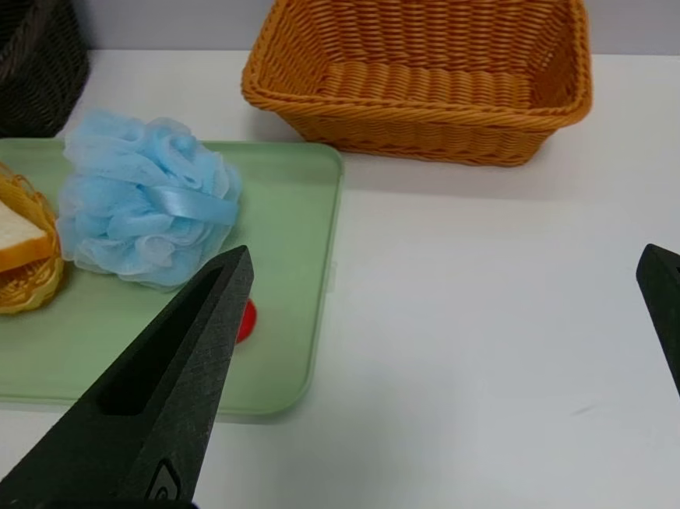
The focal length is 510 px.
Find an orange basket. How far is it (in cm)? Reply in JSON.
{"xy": [445, 80], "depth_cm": 53.2}
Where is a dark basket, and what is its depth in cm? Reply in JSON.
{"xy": [6, 80], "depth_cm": 43.3}
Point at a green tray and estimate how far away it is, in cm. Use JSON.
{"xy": [30, 356], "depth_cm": 39.5}
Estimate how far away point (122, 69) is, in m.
0.577
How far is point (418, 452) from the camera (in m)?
0.350
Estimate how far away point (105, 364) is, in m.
0.389
